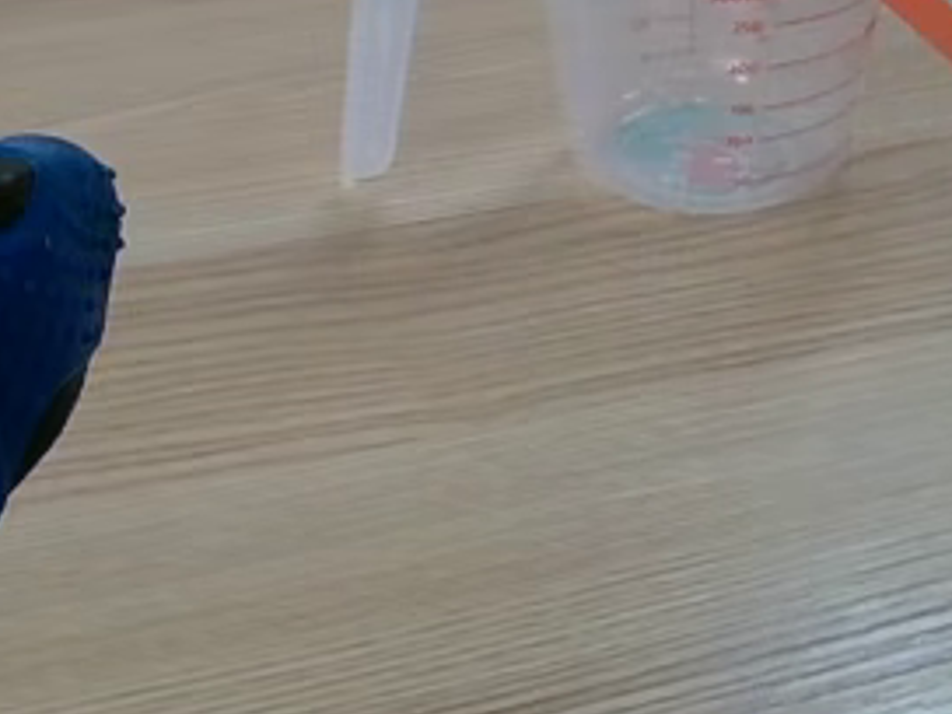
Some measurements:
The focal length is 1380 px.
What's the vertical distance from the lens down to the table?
0.190m.
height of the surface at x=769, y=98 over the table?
0.037m.
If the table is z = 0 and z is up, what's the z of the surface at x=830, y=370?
0.000m.
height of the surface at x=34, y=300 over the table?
0.131m.
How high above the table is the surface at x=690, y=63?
0.048m.
